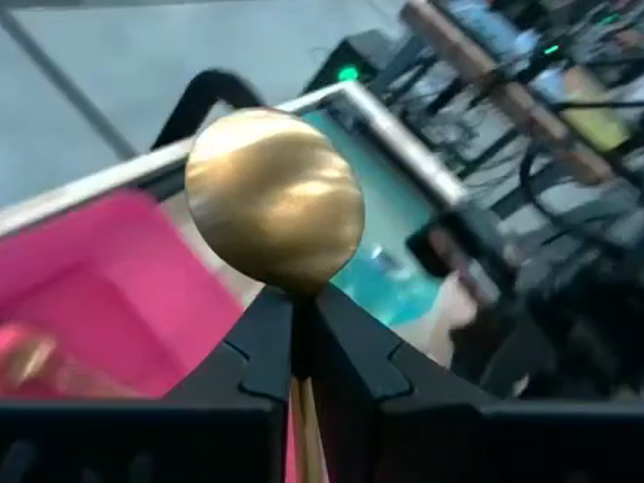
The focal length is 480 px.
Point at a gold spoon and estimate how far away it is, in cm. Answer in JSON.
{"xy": [273, 189], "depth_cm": 9.1}
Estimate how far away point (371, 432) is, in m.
0.062
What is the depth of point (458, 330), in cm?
26.8
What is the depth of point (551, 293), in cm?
23.3
